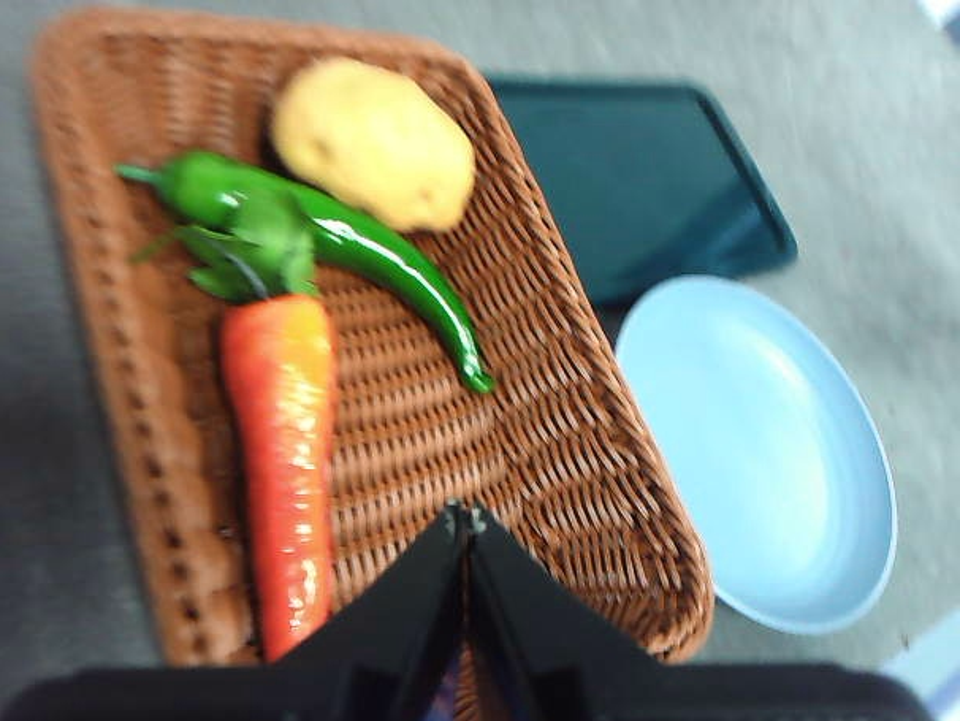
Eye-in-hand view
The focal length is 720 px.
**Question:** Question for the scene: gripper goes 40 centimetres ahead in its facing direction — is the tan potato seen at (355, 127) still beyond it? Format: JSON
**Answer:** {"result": false}

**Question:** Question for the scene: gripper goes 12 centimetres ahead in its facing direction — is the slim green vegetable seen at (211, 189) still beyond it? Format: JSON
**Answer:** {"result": true}

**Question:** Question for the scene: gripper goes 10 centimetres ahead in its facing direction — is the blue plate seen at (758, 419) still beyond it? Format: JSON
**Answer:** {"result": true}

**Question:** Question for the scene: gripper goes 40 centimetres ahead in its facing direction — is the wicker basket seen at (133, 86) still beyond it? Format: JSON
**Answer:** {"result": false}

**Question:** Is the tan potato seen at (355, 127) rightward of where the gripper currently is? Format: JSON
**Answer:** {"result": false}

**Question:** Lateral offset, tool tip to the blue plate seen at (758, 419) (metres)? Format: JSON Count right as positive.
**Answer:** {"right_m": 0.175}

